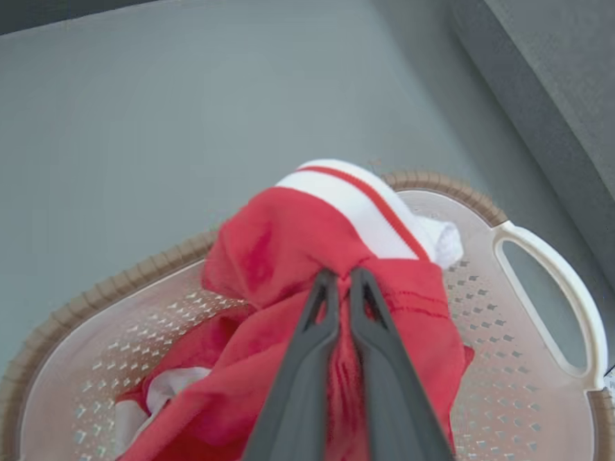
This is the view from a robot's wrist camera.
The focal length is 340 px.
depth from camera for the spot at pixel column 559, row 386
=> 19.3 centimeters
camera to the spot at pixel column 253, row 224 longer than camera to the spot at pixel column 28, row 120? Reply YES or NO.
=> NO
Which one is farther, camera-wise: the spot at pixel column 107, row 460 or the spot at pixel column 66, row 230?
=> the spot at pixel column 66, row 230
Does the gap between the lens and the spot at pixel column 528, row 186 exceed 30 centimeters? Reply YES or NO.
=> YES
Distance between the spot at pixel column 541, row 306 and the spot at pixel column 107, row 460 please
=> 41.9 centimeters
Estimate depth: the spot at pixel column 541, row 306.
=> 35.4 centimeters
